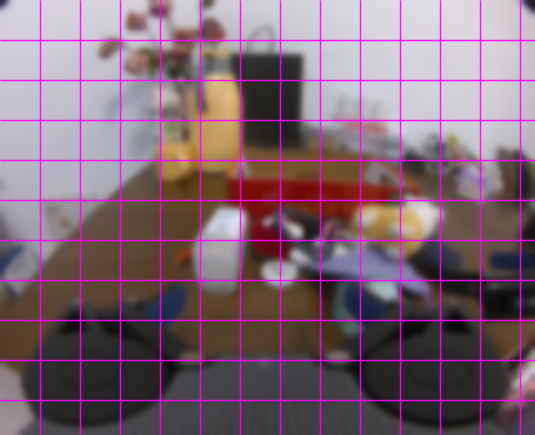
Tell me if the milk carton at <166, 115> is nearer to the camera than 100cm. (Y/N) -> Y.
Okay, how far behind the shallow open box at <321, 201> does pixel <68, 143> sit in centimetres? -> 38.4cm.
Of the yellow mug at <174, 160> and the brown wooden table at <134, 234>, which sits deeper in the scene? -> The yellow mug.
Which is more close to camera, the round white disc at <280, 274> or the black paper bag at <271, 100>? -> The round white disc.
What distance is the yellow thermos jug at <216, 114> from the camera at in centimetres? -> 53.3cm.
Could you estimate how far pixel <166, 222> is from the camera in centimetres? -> 38.6cm.
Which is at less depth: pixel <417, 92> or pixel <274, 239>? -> Pixel <274, 239>.
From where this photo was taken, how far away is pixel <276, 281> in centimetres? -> 26.1cm.
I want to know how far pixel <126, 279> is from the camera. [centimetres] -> 26.4cm.
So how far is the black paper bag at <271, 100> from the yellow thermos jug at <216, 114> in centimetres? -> 19.9cm.
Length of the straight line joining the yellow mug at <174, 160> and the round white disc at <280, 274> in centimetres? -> 39.0cm.
